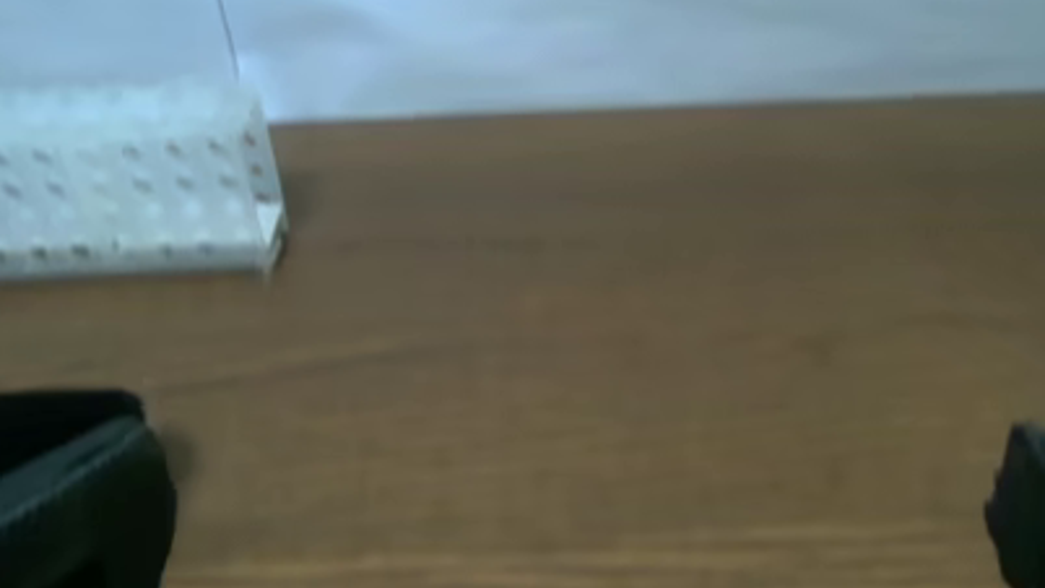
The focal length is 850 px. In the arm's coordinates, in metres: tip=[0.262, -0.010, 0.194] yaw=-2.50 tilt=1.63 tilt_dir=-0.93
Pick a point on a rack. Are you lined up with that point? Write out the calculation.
Rack: pixel (84, 183)
Where the gripper would land if lowered straight down: below the picture
Error right in the picture ≈ -0.284 m
Error up in the picture ≈ 0.303 m
Picture right, in the arm's axes = (cos(yaw), sin(yaw)) = (cos(-2.50), sin(-2.50)) = (-0.801, -0.598)
Picture up, in the arm's axes = (-sin(yaw), cos(yaw)) = (0.598, -0.801)
Move = error right · picture right + error up · picture up = -0.284 · (-0.801, -0.598) + 0.303 · (0.598, -0.801) = (0.409, -0.073) m
Target = tip + move = (0.262, -0.010) + (0.409, -0.073) = (0.671, -0.083) m
Length of the move = √(0.409² + (-0.073)²) = 0.415 m
Lined up (within 0.02 m)? 0.415 ≥ 0.02, so no
